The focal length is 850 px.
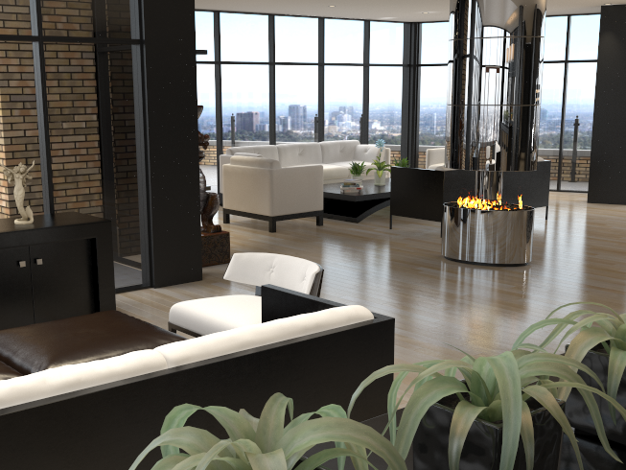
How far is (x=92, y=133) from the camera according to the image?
22.0 ft

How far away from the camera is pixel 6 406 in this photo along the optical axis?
239 cm

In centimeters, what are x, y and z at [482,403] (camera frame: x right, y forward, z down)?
(23, 114, 23)

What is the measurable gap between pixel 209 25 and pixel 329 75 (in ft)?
7.76

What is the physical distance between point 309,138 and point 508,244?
5.99 meters

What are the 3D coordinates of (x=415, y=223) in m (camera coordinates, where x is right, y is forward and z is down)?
(1.28, 10.69, -0.15)

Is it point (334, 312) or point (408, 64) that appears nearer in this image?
point (334, 312)

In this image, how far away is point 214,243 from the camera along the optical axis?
805 centimetres

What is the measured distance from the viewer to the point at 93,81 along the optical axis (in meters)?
6.65

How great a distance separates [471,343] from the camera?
5587mm

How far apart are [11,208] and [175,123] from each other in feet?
5.06

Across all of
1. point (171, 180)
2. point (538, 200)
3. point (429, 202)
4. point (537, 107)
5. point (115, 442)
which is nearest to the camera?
point (115, 442)

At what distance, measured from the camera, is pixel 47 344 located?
3.91 metres

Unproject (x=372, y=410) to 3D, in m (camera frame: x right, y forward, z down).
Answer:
(0.24, 3.36, 0.70)

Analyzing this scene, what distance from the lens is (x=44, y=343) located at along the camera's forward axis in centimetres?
393

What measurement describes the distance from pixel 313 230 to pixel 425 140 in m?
5.35

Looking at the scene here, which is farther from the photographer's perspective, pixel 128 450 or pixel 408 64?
pixel 408 64

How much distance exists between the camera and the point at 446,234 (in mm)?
8322

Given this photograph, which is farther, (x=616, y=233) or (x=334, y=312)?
(x=616, y=233)

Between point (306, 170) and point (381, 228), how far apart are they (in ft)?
3.74

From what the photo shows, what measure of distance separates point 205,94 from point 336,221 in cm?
284

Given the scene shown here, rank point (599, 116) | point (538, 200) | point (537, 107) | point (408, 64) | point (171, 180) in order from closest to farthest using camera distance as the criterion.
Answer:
1. point (171, 180)
2. point (537, 107)
3. point (538, 200)
4. point (599, 116)
5. point (408, 64)

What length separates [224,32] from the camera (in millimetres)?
12148
